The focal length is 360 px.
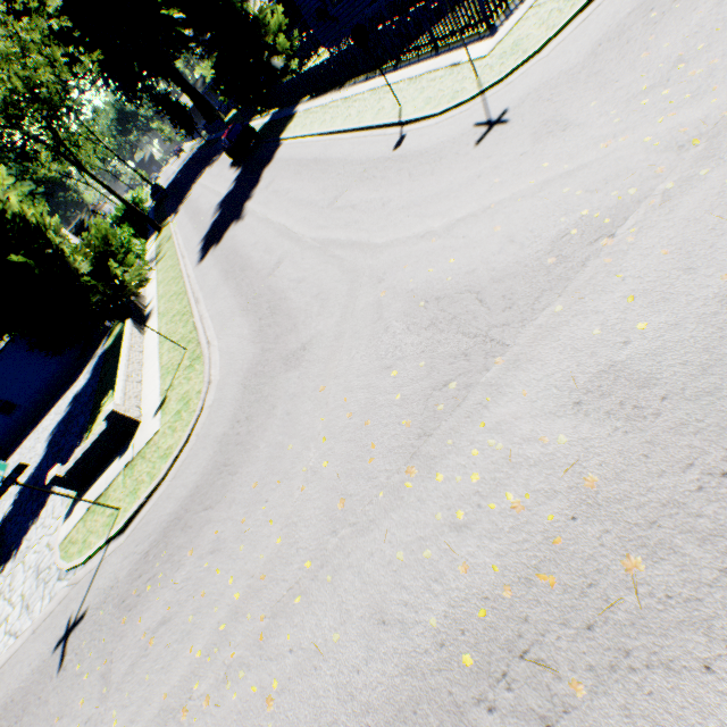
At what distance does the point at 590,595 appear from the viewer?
2945 mm

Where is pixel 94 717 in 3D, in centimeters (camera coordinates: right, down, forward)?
(-420, 553, 568)

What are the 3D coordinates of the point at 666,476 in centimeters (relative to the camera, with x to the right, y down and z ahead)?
(253, 95, 304)

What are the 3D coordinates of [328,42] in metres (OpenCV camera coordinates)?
(-2.14, -19.85, 22.48)

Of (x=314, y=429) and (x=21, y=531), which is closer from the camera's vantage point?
(x=314, y=429)

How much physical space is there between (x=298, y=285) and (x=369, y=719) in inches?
321

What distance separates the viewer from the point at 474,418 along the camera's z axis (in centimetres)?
438

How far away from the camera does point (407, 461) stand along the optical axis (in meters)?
4.63

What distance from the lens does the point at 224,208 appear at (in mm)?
20672

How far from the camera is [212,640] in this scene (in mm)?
5031

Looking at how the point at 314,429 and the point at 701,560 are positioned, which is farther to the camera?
the point at 314,429

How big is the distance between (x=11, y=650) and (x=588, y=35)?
18.2m

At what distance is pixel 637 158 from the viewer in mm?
4898

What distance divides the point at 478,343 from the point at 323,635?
157 inches

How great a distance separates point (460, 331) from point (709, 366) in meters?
2.65

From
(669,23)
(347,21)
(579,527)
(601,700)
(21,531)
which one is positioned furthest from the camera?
(347,21)

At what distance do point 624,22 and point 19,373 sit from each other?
30094 mm

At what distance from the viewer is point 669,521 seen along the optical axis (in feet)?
9.47

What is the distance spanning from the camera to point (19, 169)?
33.5 m

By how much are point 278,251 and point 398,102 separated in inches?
232

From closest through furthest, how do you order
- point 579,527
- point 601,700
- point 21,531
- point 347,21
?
point 601,700
point 579,527
point 21,531
point 347,21

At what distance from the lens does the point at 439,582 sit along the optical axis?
12.1 feet

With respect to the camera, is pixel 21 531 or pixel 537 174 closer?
pixel 537 174
